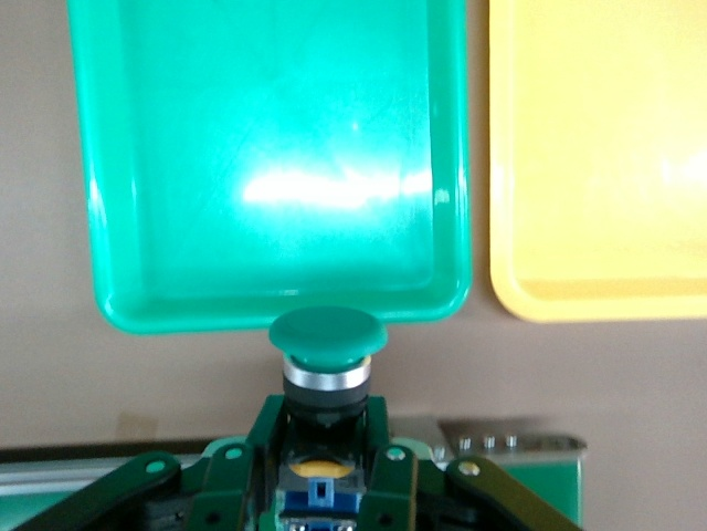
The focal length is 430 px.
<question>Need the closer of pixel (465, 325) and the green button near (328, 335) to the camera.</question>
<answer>green button near (328, 335)</answer>
